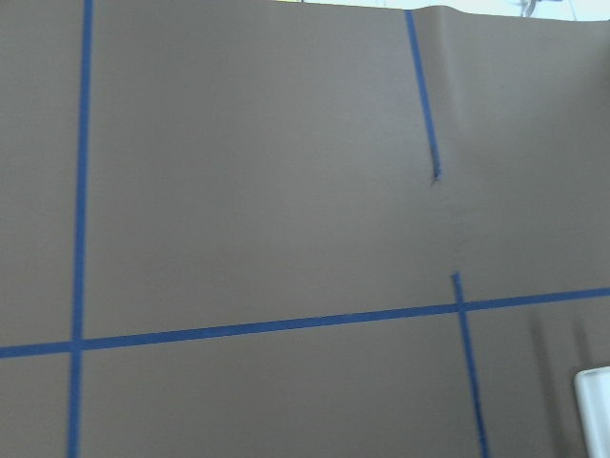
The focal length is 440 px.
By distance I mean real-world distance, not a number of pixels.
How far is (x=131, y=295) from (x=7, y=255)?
120mm

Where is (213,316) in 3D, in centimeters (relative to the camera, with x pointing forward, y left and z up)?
(44.5, 9.2, -8.5)

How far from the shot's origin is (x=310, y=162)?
51.0 cm

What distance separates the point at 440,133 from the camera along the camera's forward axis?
55.9 cm

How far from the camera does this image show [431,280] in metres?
0.51

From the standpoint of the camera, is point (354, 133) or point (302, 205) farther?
point (354, 133)

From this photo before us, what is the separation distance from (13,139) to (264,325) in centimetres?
31.6

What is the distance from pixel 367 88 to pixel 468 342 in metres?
0.33

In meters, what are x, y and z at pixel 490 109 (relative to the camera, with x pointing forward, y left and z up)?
(0.586, -0.244, 0.162)

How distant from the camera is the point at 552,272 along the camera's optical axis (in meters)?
0.54

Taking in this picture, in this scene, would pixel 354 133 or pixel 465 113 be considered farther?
pixel 465 113

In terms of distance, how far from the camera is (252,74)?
1.716 ft

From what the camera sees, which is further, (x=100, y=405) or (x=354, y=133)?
(x=354, y=133)

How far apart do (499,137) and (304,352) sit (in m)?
0.37

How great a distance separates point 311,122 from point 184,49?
169mm

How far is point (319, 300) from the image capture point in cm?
47.2

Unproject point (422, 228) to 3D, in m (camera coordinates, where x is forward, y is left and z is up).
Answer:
(0.520, -0.137, 0.004)

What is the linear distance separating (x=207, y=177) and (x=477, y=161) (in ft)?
1.10

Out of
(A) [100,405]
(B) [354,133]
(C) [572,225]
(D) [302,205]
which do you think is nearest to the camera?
(A) [100,405]

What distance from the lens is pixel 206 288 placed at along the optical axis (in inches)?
17.71

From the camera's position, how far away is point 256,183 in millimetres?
490

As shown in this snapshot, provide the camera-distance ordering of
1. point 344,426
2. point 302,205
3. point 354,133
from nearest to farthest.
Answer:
point 344,426, point 302,205, point 354,133

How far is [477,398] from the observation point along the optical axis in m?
0.48
